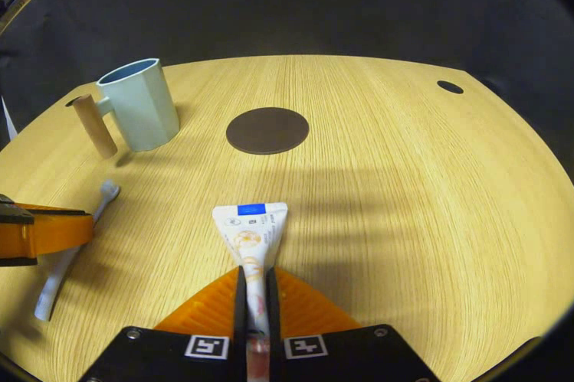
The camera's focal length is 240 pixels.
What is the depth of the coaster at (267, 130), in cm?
25.2
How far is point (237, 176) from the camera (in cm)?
21.2
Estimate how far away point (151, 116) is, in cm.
22.9
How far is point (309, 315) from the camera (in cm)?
8.8
